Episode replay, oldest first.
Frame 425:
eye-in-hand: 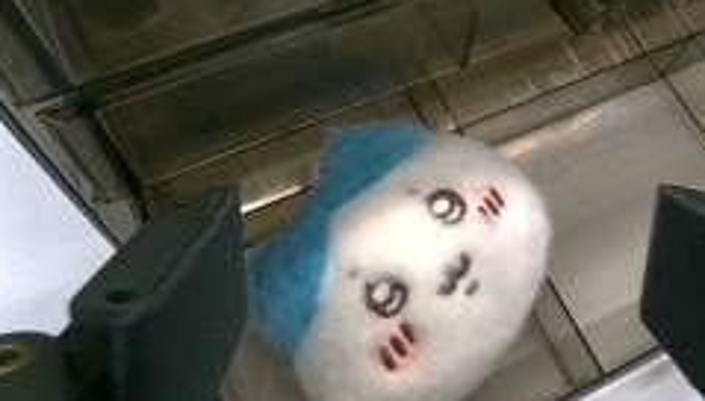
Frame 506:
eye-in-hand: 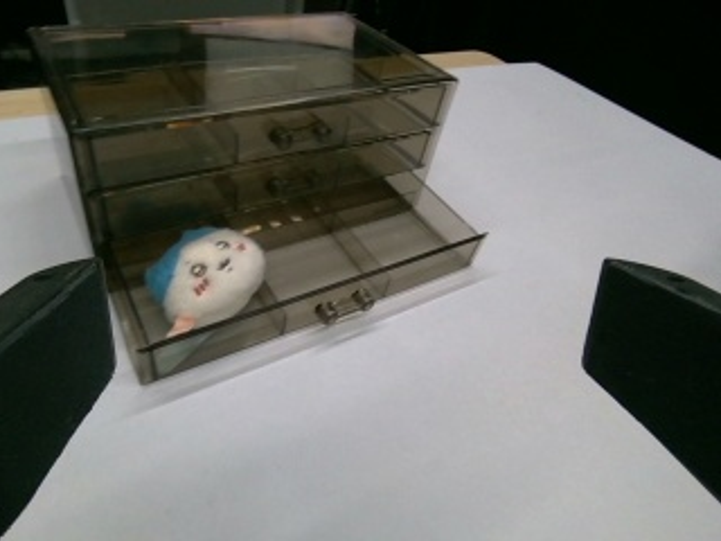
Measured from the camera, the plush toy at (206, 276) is 24 cm away.
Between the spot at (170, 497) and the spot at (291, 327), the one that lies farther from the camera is the spot at (291, 327).
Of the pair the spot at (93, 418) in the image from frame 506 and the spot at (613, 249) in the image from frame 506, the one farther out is the spot at (613, 249) in the image from frame 506.
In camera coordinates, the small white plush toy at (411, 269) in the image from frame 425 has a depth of 12 cm.
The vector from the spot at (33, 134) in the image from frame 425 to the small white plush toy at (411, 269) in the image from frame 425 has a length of 6 cm.
